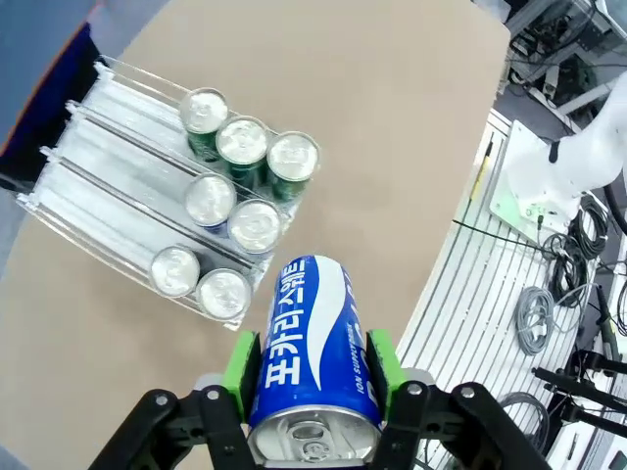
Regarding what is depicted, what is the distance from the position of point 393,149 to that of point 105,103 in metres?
0.45

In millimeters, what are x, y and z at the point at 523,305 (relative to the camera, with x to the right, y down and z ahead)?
(453, 148, 667)

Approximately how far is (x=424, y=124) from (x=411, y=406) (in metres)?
0.51

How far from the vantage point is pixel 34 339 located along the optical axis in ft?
1.30

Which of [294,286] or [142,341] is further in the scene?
[142,341]

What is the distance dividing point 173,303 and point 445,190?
1.404ft

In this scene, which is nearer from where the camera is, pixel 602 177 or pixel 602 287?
pixel 602 177

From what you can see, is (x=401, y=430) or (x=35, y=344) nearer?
(x=401, y=430)

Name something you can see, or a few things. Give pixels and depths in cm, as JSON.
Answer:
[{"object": "rack", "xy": [103, 176], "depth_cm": 43.2}]

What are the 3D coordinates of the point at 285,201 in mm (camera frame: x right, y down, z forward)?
(-36, -45, 427)

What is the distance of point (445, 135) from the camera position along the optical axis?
0.53m

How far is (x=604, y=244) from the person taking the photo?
0.71 metres

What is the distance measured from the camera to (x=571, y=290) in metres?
0.68

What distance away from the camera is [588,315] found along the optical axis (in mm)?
713

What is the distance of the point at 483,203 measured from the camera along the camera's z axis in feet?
2.23

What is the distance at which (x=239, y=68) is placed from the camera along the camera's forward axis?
0.48 metres

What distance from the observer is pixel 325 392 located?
10.4 centimetres

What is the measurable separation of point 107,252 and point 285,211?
0.26m
